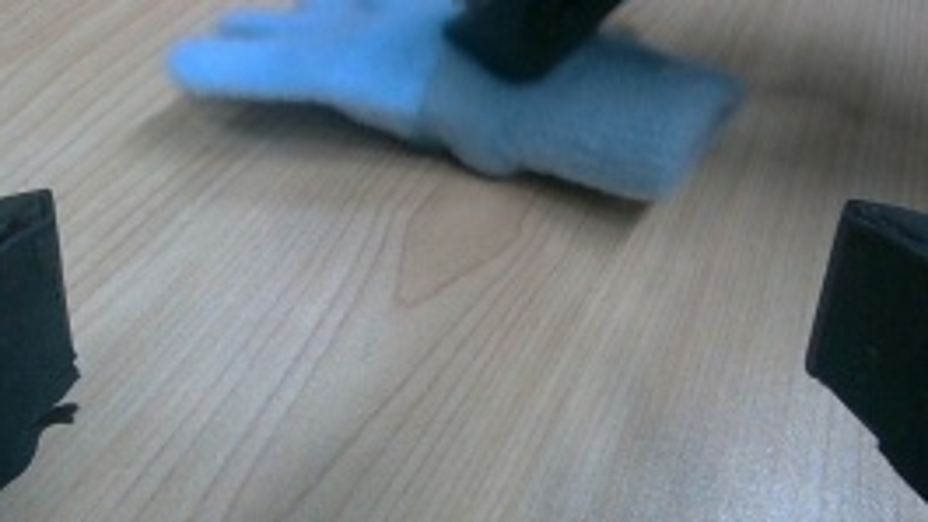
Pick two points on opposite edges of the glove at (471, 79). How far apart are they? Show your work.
Actual span: about 12.5 cm
Edge pixels: (229, 14), (709, 144)
Span in the image = sqrt((709 - 229)^2 + (144 - 14)^2) = 497 px
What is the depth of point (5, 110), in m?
0.19
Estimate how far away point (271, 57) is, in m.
0.18
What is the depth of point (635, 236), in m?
0.17
